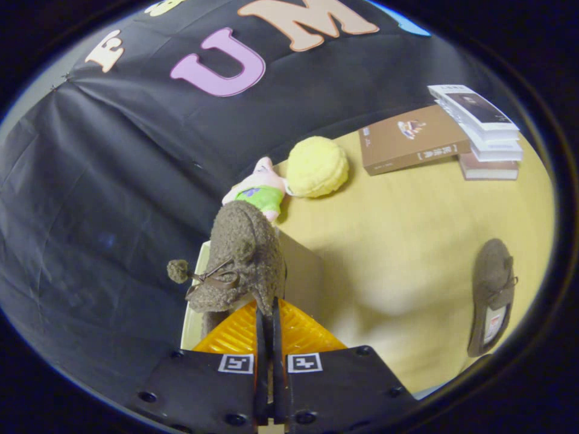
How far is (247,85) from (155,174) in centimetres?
58.0

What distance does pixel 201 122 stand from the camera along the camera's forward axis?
26.33 inches

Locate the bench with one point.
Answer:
[411,241]

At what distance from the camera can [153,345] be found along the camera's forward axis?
0.50m

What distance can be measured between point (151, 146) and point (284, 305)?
935 millimetres

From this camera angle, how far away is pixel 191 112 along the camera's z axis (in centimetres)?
62.4

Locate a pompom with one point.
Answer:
(177,270)

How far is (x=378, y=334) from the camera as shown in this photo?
0.851 ft

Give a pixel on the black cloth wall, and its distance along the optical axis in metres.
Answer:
(109, 181), 0.546 metres

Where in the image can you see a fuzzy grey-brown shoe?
(242, 256)

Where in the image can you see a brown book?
(411, 140)

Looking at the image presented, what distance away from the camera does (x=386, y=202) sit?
1.270 feet

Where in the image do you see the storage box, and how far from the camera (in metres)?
[302,271], 0.313 metres

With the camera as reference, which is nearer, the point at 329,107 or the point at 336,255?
the point at 336,255

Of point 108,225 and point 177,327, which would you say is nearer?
point 108,225

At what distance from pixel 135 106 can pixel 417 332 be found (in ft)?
3.98

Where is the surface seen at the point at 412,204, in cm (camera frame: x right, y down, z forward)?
(25.3, -3.1, 34.8)

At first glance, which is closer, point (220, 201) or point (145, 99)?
point (145, 99)

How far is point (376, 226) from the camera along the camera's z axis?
1.238ft

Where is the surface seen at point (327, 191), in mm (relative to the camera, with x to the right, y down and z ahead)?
(89, -68, 458)

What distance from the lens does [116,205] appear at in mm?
573

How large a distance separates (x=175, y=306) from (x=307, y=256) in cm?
71.6

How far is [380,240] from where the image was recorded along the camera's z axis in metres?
0.36
